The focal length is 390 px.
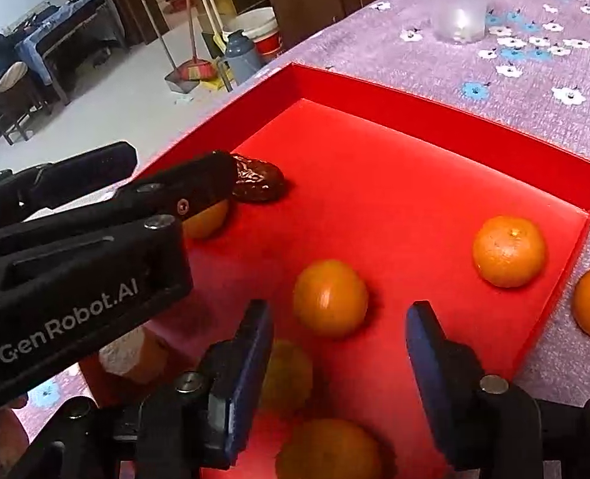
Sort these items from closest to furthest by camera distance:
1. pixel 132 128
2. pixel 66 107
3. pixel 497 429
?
pixel 497 429
pixel 132 128
pixel 66 107

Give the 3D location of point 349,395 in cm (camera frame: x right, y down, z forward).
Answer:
(2.1, 6.5, 14.9)

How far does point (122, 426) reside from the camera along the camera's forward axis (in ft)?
0.247

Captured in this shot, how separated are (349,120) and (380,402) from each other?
18.7 cm

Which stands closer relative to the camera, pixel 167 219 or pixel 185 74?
pixel 167 219

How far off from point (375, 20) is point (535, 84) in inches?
7.25

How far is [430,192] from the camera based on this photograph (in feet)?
0.652

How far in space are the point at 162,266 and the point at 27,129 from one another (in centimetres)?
383.1

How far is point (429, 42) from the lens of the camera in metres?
0.304

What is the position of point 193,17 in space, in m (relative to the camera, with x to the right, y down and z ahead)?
(-0.628, -1.271, 1.919)

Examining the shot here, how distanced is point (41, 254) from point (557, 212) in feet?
0.697

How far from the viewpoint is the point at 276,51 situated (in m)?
1.712

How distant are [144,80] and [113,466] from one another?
287.1 centimetres

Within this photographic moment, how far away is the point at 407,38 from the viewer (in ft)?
1.040

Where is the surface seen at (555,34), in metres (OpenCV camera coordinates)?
(0.245, -0.194, 0.264)

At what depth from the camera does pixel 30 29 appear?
7.987ft

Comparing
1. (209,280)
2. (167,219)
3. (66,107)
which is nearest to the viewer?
(167,219)

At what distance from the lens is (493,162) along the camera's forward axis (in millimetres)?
190

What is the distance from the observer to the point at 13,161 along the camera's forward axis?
2533mm

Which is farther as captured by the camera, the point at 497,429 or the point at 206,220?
the point at 206,220

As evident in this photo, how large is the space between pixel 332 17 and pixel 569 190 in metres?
1.464

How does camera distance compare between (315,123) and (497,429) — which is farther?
(315,123)

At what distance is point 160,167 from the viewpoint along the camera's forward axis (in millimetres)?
241
